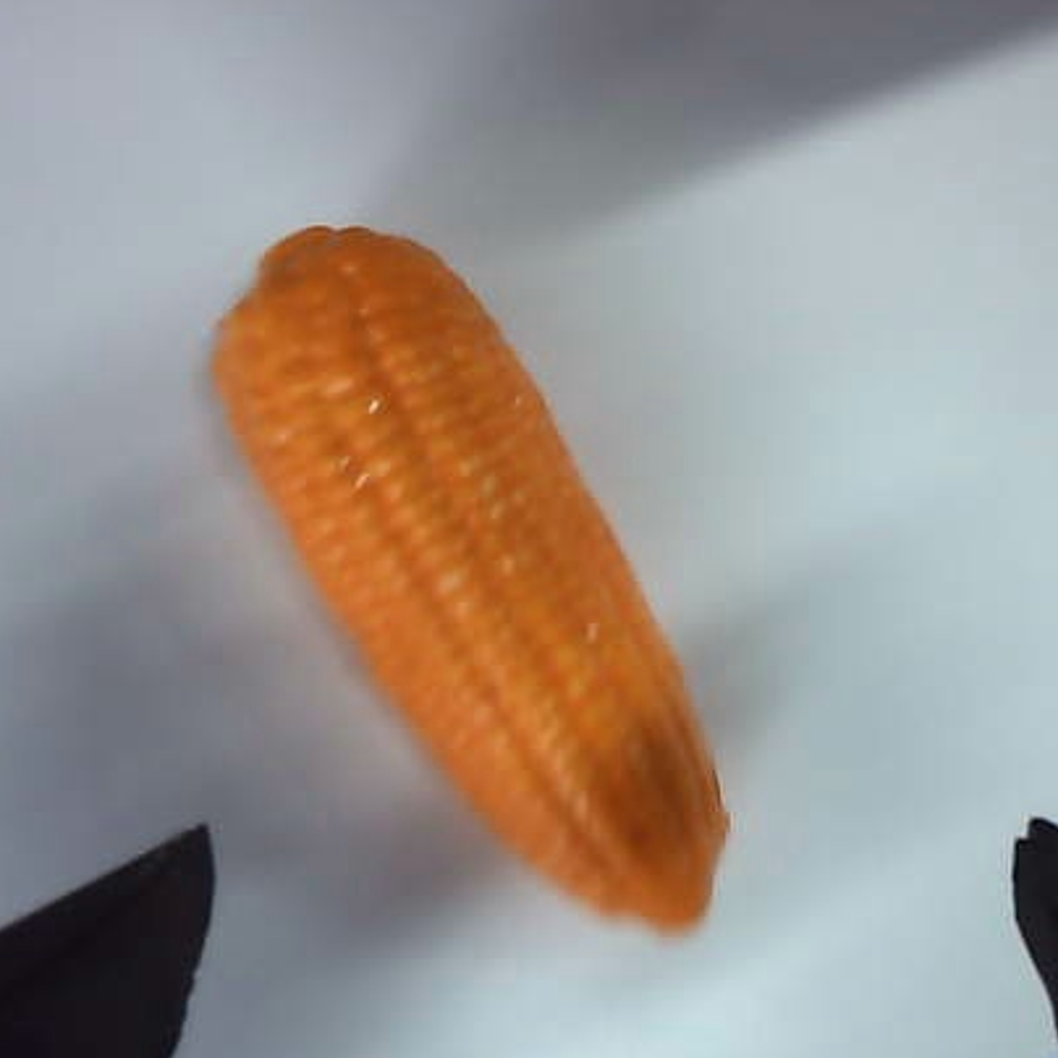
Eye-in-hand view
The corn — real length? ~13.5 cm
I'd like to know the width of the corn. ~4.8 cm
Where along the depth axis is the corn, counting from the camera? ~18.7 cm
